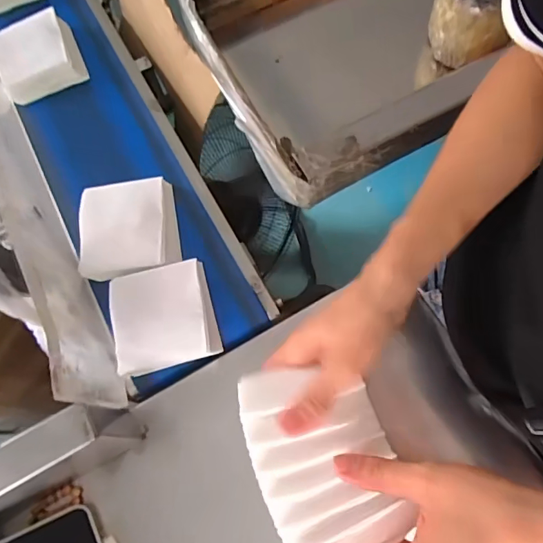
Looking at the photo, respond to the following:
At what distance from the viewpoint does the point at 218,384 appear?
44.5cm

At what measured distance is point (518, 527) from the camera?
23.6 centimetres

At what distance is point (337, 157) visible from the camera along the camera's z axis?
0.412m

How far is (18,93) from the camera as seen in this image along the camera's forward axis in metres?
0.566

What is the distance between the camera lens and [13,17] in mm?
637

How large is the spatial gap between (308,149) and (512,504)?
310 mm

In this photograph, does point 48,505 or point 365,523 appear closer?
point 365,523

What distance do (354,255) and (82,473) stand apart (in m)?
1.001

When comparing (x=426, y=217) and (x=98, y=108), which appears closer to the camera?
(x=426, y=217)

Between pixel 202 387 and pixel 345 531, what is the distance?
195 millimetres

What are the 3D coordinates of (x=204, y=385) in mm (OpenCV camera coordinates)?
(-66, 112, 443)

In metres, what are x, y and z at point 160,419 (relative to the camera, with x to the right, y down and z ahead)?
(-0.106, 0.142, 0.432)

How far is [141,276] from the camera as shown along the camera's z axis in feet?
1.492

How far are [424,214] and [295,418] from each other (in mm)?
174

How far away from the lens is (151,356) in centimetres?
42.4

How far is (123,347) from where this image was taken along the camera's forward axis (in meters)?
0.430

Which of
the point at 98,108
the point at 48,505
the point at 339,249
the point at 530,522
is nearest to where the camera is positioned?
the point at 530,522

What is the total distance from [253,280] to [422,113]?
22.9 centimetres

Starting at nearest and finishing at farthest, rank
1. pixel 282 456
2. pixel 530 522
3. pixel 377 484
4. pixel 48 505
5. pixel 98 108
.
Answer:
pixel 530 522
pixel 377 484
pixel 282 456
pixel 48 505
pixel 98 108

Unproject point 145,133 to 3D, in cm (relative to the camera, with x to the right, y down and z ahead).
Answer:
(-15.1, -16.5, 55.4)

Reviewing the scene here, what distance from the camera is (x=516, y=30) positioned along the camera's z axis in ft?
0.934

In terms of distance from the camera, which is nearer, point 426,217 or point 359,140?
point 426,217

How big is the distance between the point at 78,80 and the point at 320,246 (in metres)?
0.814
